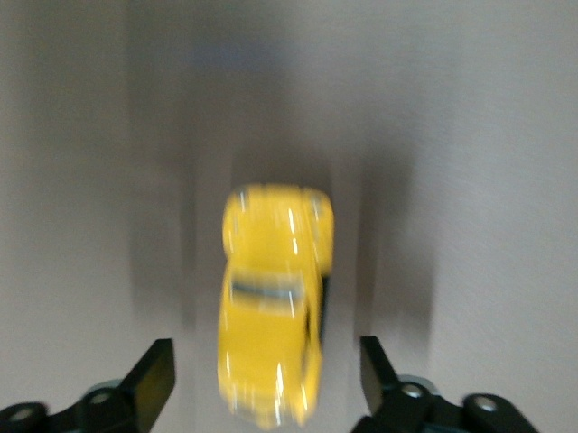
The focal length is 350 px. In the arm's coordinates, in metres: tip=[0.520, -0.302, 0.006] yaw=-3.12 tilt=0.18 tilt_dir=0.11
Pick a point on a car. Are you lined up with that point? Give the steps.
Car: at (274, 311)
Going straight down, the gripper lands at: (268, 344)
Gap right in the image ≈ 0.010 m
Gap up in the image ≈ 0.030 m
Image right, in the arm's axes = (cos(yaw), sin(yaw)) = (cos(-3.12), sin(-3.12)) = (-1.000, -0.022)
Image up, in the arm's axes = (-sin(yaw), cos(yaw)) = (0.022, -1.000)
Move = gap right × image right + gap up × image up = 0.010 × (-1.000, -0.022) + 0.030 × (0.022, -1.000) = (-0.009, -0.030) m
Target = tip + move = (0.520, -0.302) + (-0.009, -0.030) = (0.511, -0.332) m
Distance to move = √((-0.009)² + (-0.030)²) = 0.031 m
Lined up (within 0.02 m)? 0.031 ≥ 0.02, so no
